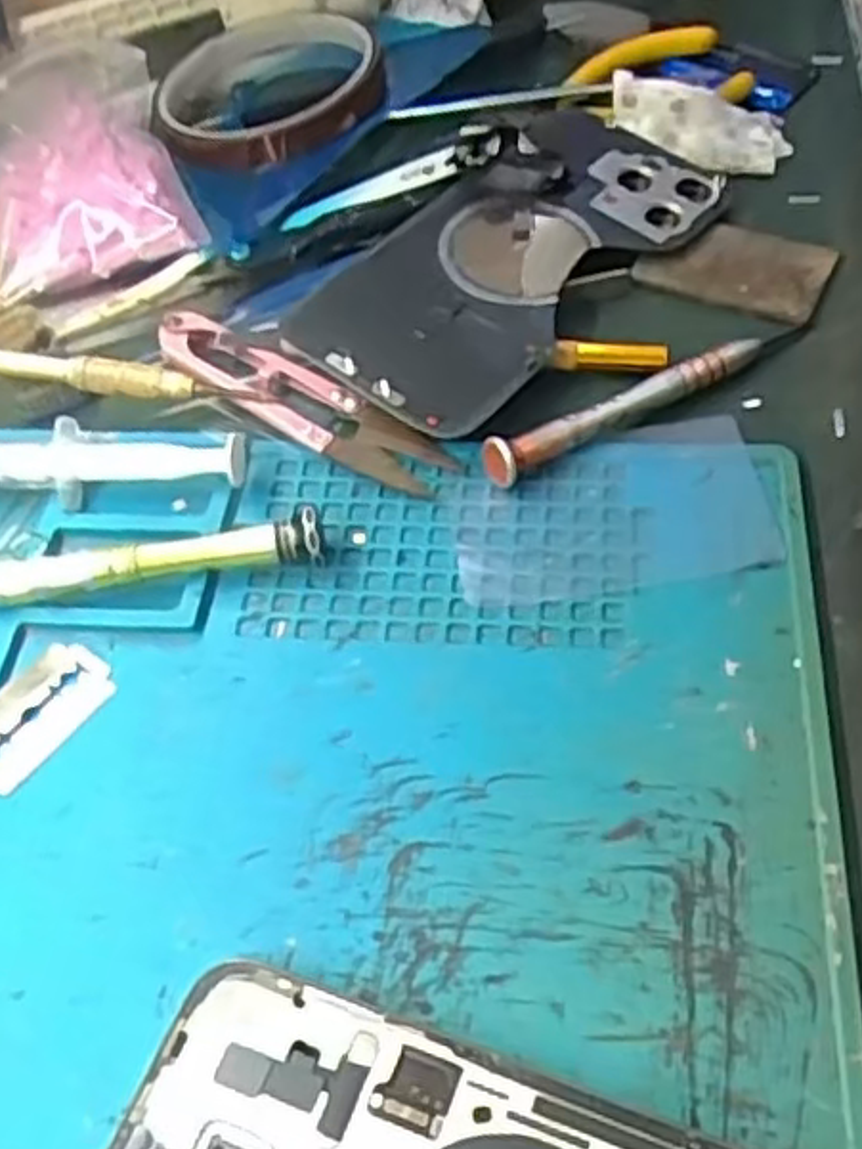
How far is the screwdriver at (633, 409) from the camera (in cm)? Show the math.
Edge pixels: (488, 480), (794, 329)
True size across the line of sight ≈ 9.9 cm
Size in pixels = √((794 - 488)² + (480 - 329)²) = 341 px
Focal length ≈ 1080 px
Depth = focal length · true size / size in pixels = 1080 · 9.9 / 341 = 31.4 cm
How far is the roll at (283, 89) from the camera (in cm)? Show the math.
Edge pixels: (155, 131), (381, 49)
True size across the line of sight ≈ 9.0 cm
Size in pixels = √((381 - 155)² + (131 - 49)²) = 240 px
Depth = focal length · true size / size in pixels = 1080 · 9.0 / 240 = 40.5 cm
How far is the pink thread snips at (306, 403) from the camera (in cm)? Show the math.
Edge pixels: (160, 324), (427, 485)
True size across the line of sight ≈ 9.2 cm
Size in pixels = √((427 - 160)² + (485 - 324)²) = 312 px
Depth = focal length · true size / size in pixels = 1080 · 9.2 / 312 = 31.8 cm
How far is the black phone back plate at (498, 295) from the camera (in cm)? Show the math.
Edge pixels: (358, 394), (645, 141)
True size across the line of sight ≈ 12.1 cm
Size in pixels = √((645 - 358)² + (394 - 141)²) = 383 px
Depth = focal length · true size / size in pixels = 1080 · 12.1 / 383 = 34.1 cm
